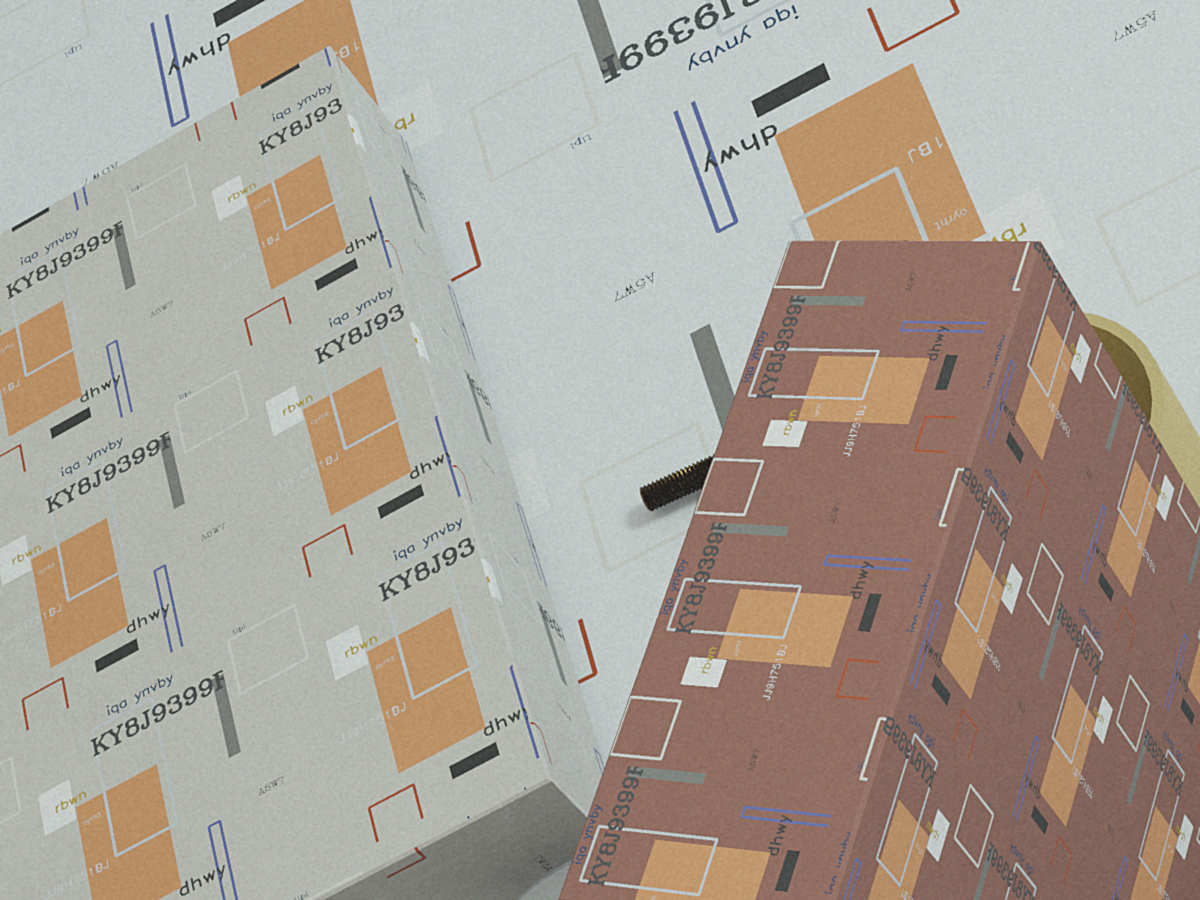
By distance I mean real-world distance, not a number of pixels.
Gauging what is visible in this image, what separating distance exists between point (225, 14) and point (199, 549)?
0.911ft

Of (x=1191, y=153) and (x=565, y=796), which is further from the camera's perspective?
(x=1191, y=153)

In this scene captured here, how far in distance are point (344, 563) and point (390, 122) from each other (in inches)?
8.02

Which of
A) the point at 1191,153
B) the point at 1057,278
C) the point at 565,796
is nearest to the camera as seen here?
the point at 1057,278

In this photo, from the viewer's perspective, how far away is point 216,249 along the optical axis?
40.29 inches

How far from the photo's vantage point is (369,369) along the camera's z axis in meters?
0.965

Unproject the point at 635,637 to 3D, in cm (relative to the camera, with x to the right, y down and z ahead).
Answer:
(1.0, 5.2, 93.7)

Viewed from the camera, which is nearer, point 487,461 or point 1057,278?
point 1057,278

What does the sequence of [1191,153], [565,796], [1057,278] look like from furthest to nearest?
[1191,153] > [565,796] > [1057,278]

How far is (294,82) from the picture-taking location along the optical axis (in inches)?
41.32

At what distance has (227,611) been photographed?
0.938m

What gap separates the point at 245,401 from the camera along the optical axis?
38.63 inches

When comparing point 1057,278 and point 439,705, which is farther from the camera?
point 439,705

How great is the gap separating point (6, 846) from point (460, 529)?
0.499 ft

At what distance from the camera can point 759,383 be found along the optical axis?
671 millimetres

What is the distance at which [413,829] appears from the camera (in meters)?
0.867

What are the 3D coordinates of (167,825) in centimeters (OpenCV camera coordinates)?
(-11.5, 10.0, 90.5)

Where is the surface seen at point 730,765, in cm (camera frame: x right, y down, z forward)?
(2.4, 5.8, 62.3)

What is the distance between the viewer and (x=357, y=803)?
2.886 ft

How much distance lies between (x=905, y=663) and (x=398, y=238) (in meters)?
0.417

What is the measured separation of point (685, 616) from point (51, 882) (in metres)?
0.323

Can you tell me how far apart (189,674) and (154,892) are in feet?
0.219

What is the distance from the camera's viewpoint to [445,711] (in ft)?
2.898
